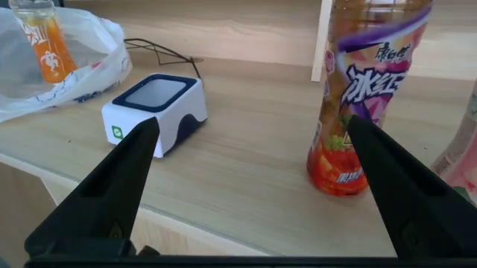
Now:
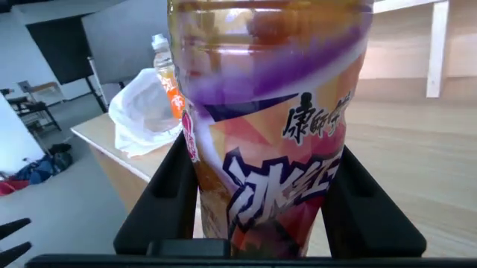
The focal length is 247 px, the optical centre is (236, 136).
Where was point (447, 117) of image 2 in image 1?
hidden
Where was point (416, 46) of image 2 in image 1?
[305, 37]
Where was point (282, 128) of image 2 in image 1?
moved
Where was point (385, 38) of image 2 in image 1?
[283, 25]
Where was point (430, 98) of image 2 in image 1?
[314, 82]
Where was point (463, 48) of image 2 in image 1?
hidden
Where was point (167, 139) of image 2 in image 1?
[34, 106]
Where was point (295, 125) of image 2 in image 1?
moved
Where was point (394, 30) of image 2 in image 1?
[290, 19]
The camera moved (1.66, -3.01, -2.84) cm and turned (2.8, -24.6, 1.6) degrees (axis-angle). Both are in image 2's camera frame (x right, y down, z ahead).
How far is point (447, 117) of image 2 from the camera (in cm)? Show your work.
In image 1: hidden, so can't triangulate
Estimated depth: about 36.3 cm
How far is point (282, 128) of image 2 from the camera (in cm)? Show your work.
In image 1: it moved, so can't triangulate
Estimated depth: about 6.8 cm
